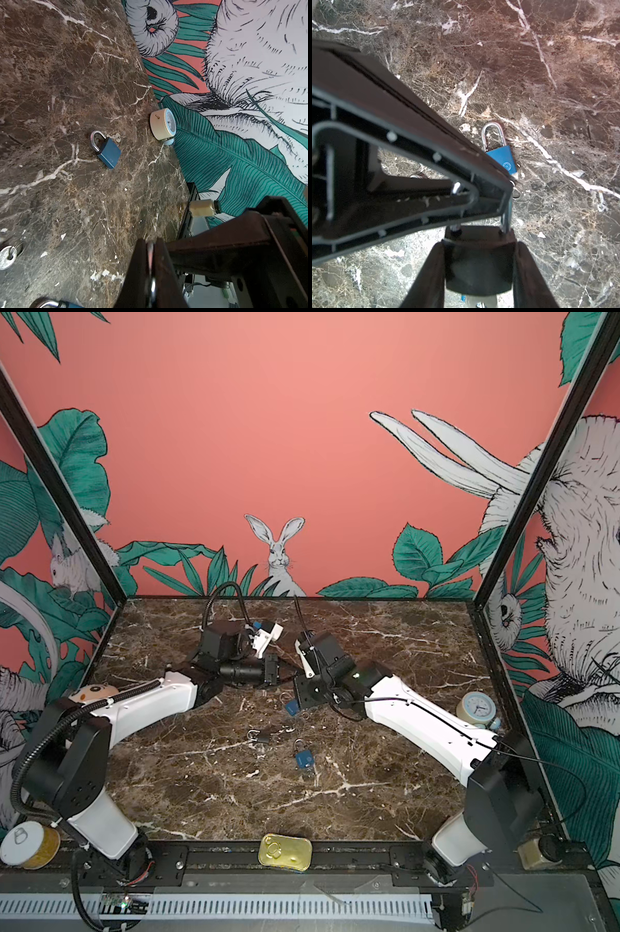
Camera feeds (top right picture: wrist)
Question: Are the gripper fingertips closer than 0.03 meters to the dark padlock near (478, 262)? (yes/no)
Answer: yes

